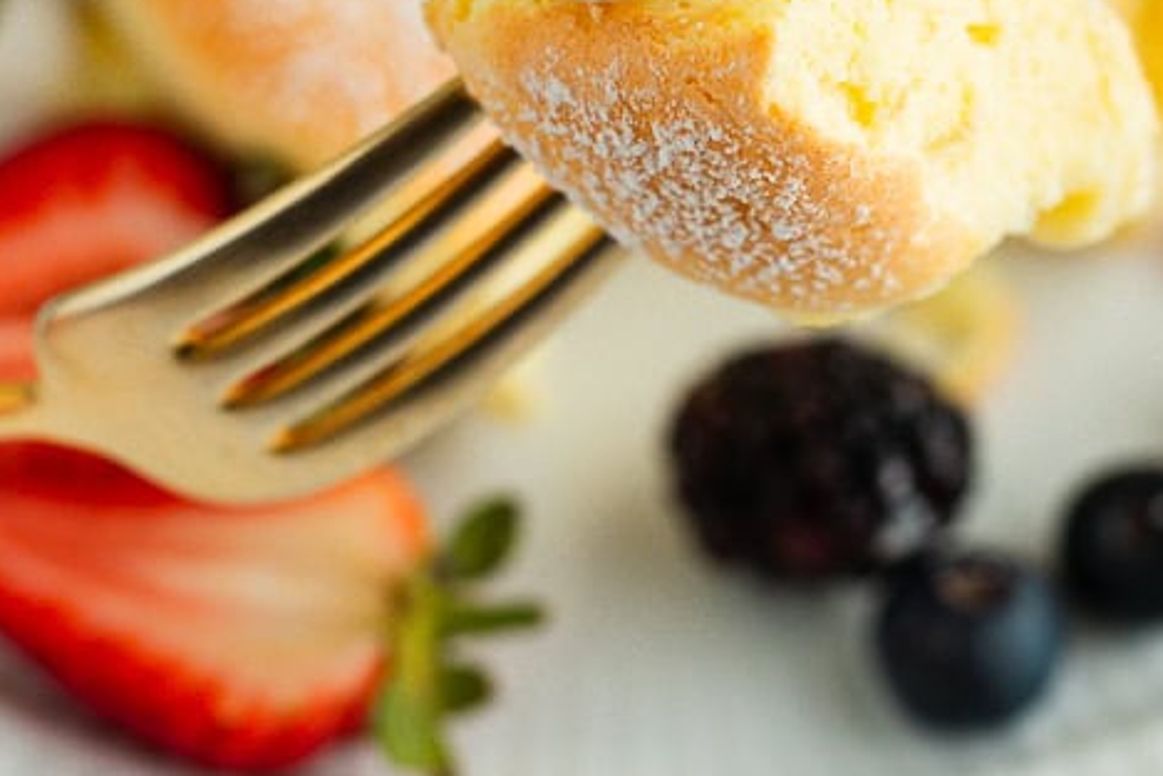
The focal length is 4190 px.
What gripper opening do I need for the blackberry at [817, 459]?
about 0.9 inches
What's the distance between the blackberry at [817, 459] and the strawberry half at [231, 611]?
about 1.7 inches
